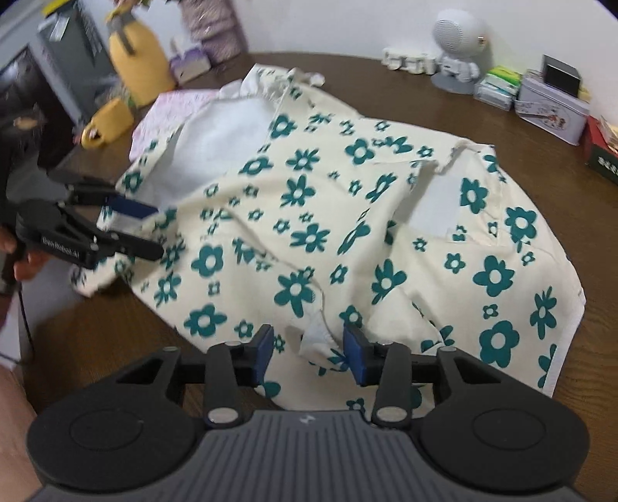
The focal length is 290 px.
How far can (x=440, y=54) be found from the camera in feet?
1.143

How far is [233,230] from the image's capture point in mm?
232

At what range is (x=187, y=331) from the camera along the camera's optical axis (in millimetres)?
197

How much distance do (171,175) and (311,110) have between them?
0.178 m

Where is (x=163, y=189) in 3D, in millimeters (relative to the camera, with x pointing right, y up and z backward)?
(-164, 86, -294)

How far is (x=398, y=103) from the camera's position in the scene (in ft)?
1.085

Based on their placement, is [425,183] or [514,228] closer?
[514,228]

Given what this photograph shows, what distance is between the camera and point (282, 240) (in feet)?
0.735

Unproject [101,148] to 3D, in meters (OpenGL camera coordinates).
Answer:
(-0.488, 0.276, -0.519)

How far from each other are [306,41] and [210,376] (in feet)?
2.253

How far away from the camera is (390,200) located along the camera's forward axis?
19.8 cm

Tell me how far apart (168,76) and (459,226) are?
768mm

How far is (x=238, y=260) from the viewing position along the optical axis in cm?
21.5

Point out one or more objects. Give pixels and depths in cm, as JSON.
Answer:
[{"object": "yellow vase", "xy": [138, 58], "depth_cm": 49.2}]

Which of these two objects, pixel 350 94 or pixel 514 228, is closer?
pixel 514 228

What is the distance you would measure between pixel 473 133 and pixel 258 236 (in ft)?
0.872

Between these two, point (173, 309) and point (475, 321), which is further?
point (173, 309)

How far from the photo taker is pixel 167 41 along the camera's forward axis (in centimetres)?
54.1
